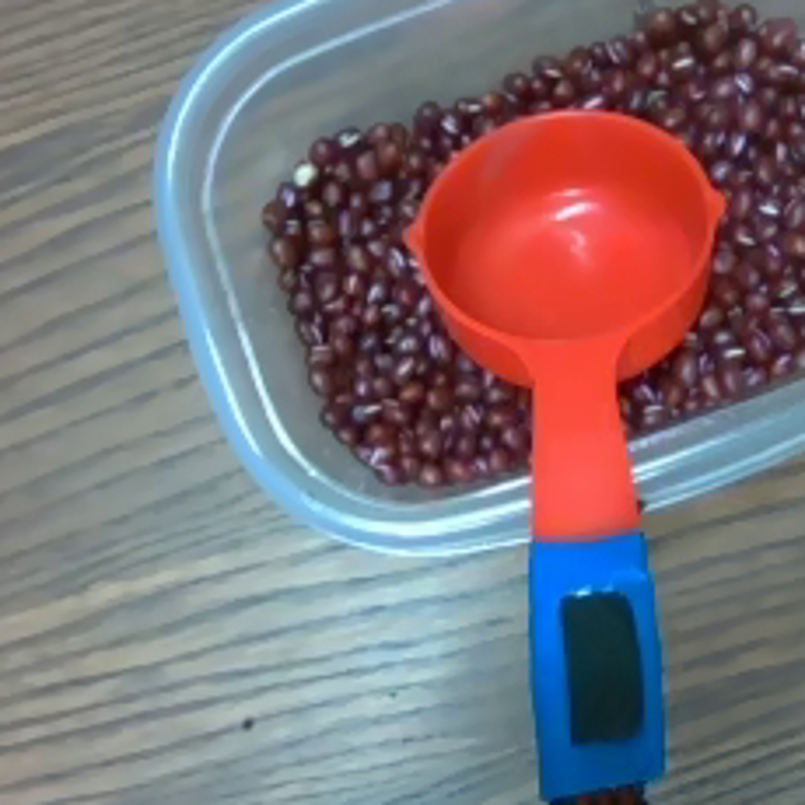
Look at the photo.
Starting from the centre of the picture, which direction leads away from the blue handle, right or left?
Left.

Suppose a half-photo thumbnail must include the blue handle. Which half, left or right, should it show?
Right.

